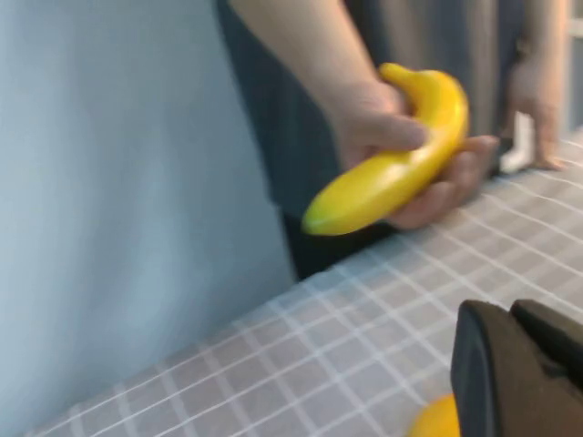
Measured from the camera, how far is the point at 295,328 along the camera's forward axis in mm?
581

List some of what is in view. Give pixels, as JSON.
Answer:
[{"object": "banana", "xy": [393, 173]}]

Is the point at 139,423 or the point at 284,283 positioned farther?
the point at 284,283

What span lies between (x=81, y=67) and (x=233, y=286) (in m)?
0.30

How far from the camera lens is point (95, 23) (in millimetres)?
521

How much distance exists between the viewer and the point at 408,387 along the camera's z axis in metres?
0.48

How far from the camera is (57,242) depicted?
22.61 inches

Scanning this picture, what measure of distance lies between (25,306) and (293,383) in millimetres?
293

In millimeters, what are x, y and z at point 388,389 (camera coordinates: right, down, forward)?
(89, 145, 488)

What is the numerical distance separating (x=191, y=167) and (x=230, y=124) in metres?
0.07

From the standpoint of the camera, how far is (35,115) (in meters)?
0.53

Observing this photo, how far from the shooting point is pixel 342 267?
2.115ft

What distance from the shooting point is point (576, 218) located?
616mm

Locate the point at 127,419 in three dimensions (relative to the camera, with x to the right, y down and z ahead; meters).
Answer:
(-0.156, 0.189, 0.540)

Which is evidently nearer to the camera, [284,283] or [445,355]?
[445,355]

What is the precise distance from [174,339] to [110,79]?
31.3cm

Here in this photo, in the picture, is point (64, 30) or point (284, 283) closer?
point (64, 30)

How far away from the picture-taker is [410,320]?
0.55 metres
